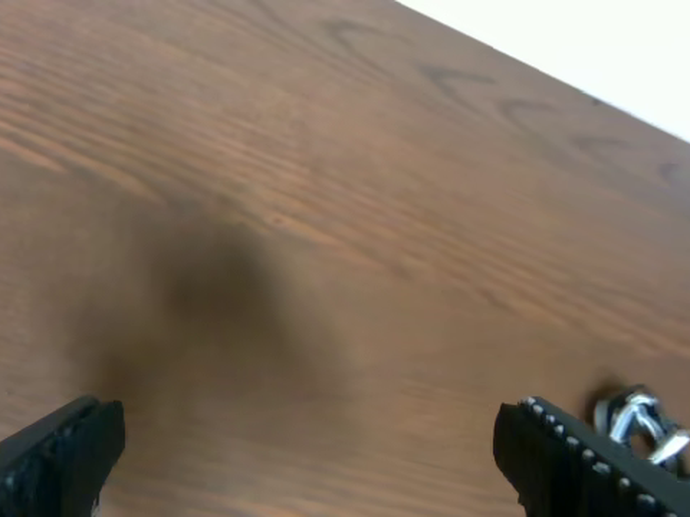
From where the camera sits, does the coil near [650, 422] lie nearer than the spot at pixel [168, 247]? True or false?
false

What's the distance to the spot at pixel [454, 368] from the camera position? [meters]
0.330m

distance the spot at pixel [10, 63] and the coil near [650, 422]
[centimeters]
51.6cm

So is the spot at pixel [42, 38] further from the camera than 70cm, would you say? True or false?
false

